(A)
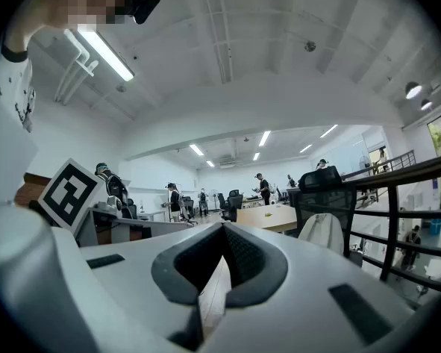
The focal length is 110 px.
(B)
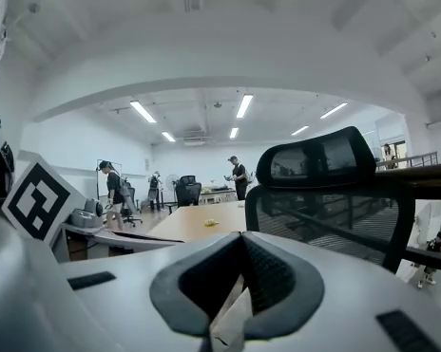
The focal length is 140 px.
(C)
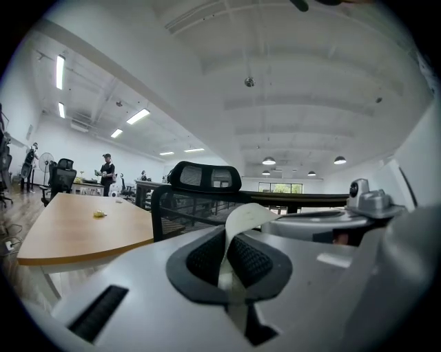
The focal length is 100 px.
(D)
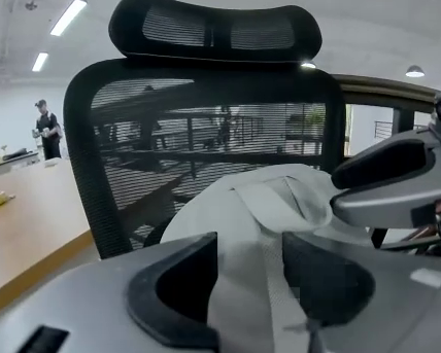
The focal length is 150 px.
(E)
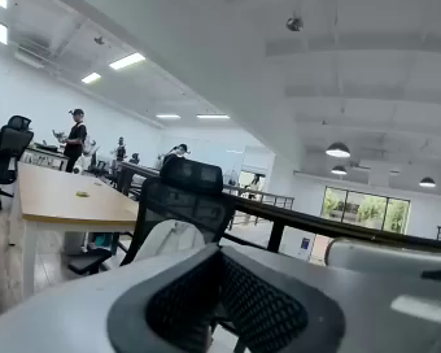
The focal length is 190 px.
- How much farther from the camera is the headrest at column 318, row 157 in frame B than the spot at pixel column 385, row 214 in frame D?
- 0.30 metres
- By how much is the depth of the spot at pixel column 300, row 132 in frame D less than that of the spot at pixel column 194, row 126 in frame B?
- 5.25 metres
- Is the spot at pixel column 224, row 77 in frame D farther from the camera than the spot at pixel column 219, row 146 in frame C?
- No
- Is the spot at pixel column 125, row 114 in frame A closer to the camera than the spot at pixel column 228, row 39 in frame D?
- No
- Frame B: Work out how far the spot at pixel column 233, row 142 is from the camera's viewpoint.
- 5.79 metres
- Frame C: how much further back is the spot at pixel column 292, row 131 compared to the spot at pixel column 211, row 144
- 0.78 metres
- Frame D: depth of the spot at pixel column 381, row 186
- 0.08 metres
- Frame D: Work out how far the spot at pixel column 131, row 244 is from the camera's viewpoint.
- 0.23 metres
